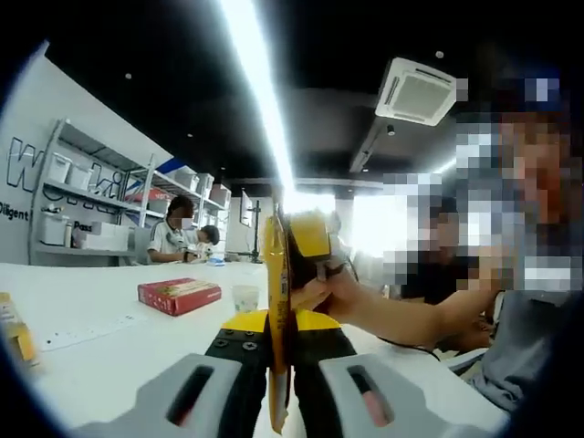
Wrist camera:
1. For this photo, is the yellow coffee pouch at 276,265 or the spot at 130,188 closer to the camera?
yellow coffee pouch at 276,265
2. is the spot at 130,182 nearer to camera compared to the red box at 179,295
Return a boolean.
false
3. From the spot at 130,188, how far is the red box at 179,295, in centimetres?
272.3
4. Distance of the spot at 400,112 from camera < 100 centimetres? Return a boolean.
false
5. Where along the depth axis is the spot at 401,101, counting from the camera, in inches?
61.1
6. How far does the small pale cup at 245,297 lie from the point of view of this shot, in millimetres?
427
